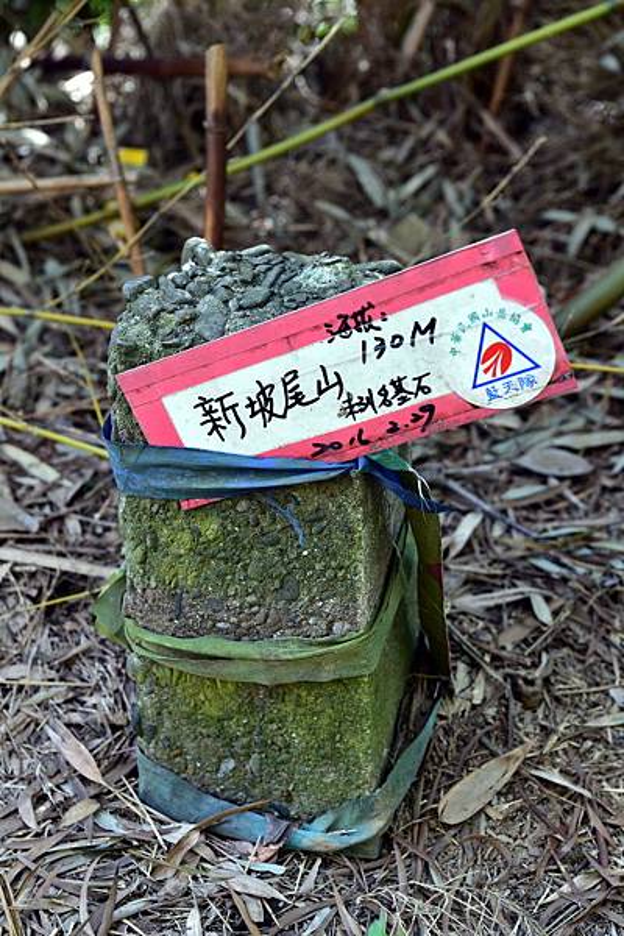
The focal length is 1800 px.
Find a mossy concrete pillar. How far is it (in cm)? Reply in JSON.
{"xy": [255, 567], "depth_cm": 98.0}
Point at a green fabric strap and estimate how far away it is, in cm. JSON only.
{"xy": [303, 651], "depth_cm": 98.2}
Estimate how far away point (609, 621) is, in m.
1.218
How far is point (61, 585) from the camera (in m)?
1.243
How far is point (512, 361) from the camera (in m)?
0.928
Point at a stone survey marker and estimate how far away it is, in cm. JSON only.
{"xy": [245, 551], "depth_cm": 97.8}
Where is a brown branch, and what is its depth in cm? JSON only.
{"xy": [159, 67], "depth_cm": 161.8}
